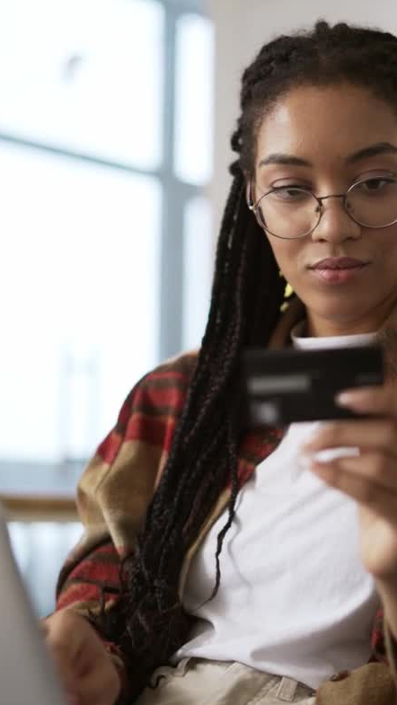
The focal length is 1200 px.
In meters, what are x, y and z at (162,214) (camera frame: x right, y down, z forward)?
(-0.14, -0.54, 4.71)

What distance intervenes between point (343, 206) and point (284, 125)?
0.11 m

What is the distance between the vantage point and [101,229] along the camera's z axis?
4.50 m

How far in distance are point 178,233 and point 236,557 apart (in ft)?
12.0

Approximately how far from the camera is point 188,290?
15.5 ft

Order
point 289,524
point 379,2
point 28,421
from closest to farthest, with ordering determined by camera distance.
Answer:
point 289,524
point 379,2
point 28,421

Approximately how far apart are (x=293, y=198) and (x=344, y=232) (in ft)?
0.24

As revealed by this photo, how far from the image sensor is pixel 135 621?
1.18m

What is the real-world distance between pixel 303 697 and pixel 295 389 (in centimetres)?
46

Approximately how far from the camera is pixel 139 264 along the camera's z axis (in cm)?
463

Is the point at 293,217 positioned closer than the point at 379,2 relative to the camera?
Yes

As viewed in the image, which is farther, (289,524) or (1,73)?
(1,73)

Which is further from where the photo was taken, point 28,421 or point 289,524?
point 28,421

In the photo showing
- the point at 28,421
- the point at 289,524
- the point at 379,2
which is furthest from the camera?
the point at 28,421

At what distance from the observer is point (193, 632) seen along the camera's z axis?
1.19 meters

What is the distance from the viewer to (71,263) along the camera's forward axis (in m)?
4.44

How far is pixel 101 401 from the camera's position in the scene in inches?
174

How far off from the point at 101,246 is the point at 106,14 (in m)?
0.90

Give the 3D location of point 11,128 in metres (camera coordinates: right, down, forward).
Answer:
(-0.69, -0.82, 4.40)

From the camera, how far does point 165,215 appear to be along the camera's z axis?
15.5 ft

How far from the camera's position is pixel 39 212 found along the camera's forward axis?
14.4 feet

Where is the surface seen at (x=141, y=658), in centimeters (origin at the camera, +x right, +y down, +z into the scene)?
(-5, 29, 117)

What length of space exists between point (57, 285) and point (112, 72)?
2.88 feet
